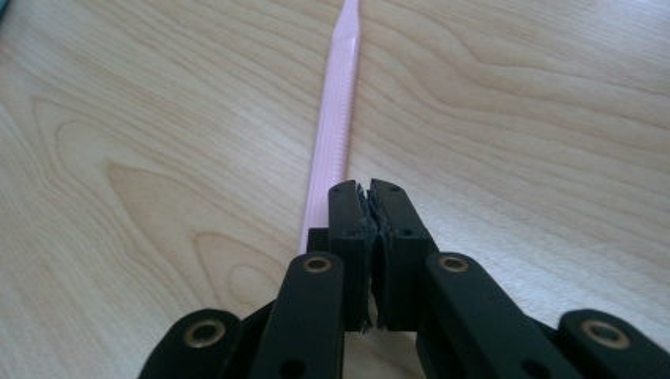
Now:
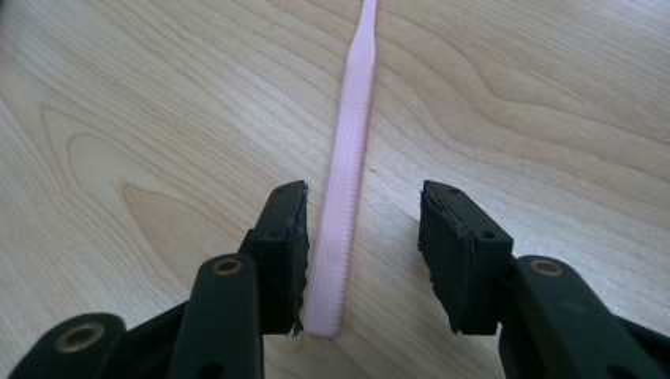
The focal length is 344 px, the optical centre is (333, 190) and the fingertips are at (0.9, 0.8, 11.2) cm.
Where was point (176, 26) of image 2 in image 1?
[169, 21]
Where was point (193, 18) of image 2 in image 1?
[186, 14]
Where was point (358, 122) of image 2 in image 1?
[343, 91]
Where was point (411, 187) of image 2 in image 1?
[400, 149]
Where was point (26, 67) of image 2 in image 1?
[22, 65]
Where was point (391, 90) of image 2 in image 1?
[377, 63]
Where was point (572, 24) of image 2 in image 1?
out of view
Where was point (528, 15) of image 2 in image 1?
out of view
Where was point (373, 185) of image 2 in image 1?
[362, 149]
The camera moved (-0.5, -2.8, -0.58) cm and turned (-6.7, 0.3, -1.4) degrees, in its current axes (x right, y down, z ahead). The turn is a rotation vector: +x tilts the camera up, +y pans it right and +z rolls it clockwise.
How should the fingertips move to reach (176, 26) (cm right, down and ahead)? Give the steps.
In image 1: (169, 21)
Lens distortion: small
Corrected for the turn = (169, 21) rotated by (6.7, -0.3, 1.4) degrees = (160, -37)
Shift in y = -37 − 26 = -63 px
Pixels from centre = -37 − 190 = -227 px
Depth = (focal length × move down − pixels from centre × move ahead) / shift = (344 × (-2.8) − (-227) × (-0.58)) / (-63) = (-963.2 − 131.66) / (-63) = -1094.86 / (-63) = 17.4 cm
Right of the camera ≈ -8.1 cm
Down from the camera ≈ -8.5 cm
From the fingertips = (right, down, depth) − fingertips = (-8.1, -8.5, 17.4) − (0.9, 0.8, 11.2) = (-9.0, -9.3, 6.2) cm
Between the fingers? no
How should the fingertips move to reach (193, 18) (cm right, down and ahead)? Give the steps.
In image 1: (186, 14)
Lens distortion: small
Corrected for the turn = (186, 14) rotated by (6.7, -0.3, 1.4) degrees = (178, -45)
Shift in y = -45 − 18 = -63 px
Pixels from centre = -45 − 190 = -235 px
Depth = (focal length × move down − pixels from centre × move ahead) / shift = (344 × (-2.8) − (-235) × (-0.58)) / (-63) = (-963.2 − 136.3) / (-63) = -1099.5 / (-63) = 17.5 cm
Right of the camera ≈ -7.2 cm
Down from the camera ≈ -8.9 cm
From the fingertips = (right, down, depth) − fingertips = (-7.2, -8.9, 17.5) − (0.9, 0.8, 11.2) = (-8.1, -9.7, 6.3) cm
Between the fingers? no
